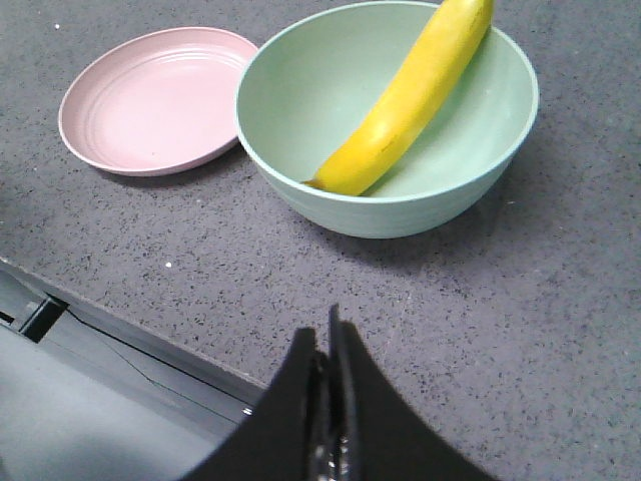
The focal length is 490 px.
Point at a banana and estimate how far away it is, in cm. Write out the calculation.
Pixel: (431, 70)
Endpoints: (389, 84), (432, 117)
Span in the image = sqrt((432 - 389)^2 + (117 - 84)^2) = 54 px
True span ≈ 4.0 cm
Depth = focal length * true span / span in the image = 490 * 4.0 / 54 = 36.3 cm
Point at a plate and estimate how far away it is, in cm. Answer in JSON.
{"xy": [147, 112], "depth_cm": 47.8}
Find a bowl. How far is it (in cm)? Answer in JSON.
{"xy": [310, 84], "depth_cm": 40.2}
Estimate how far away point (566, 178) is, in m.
0.385
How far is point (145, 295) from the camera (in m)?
0.364
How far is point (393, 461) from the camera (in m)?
0.064
